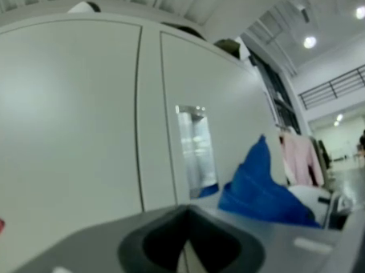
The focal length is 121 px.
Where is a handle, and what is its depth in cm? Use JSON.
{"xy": [192, 148], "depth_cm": 13.3}
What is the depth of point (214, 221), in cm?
7.3
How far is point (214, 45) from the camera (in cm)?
21.9
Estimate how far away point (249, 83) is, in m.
0.247
